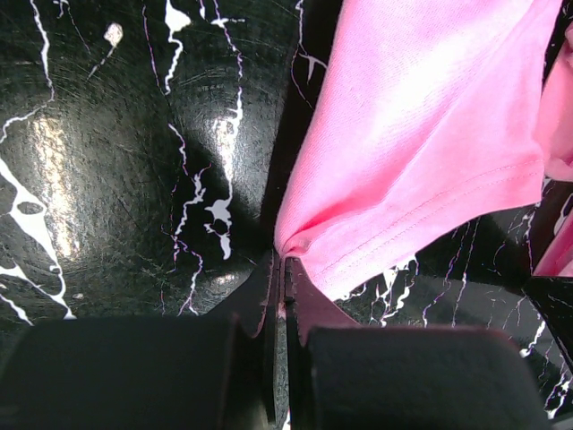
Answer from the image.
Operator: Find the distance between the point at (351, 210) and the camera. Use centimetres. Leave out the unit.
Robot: 15.5
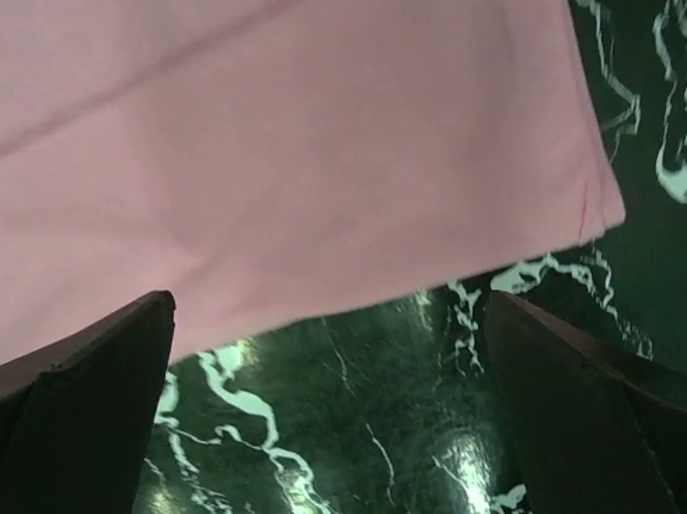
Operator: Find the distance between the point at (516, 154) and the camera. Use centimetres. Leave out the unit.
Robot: 22.0
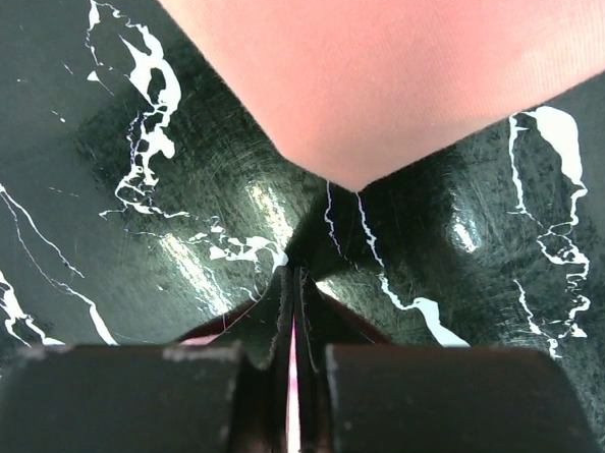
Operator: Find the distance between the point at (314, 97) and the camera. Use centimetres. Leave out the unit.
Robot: 8.7
